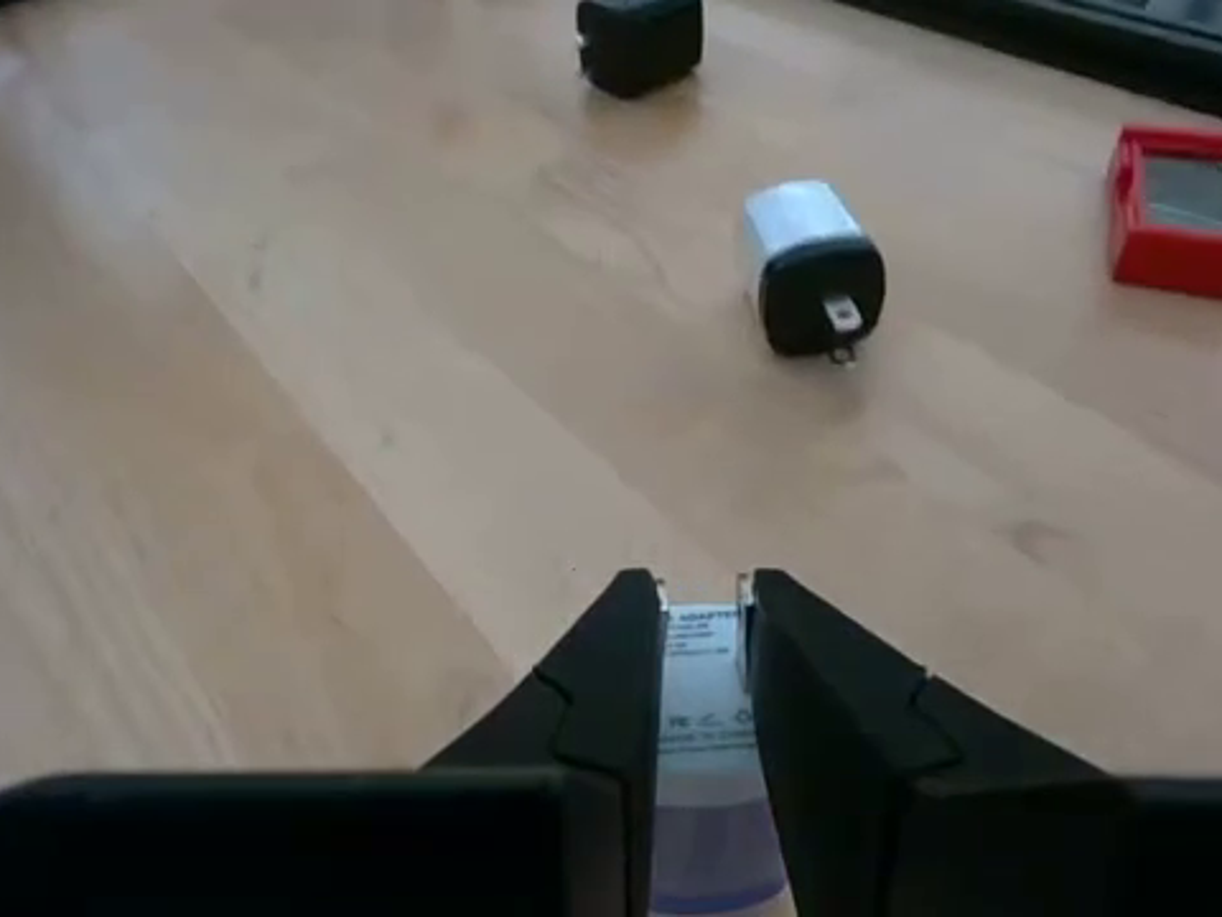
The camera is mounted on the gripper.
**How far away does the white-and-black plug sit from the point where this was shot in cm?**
About 19.1 centimeters

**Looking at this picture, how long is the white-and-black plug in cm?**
About 4.5 centimeters

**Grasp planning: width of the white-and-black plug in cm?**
About 2.9 centimeters

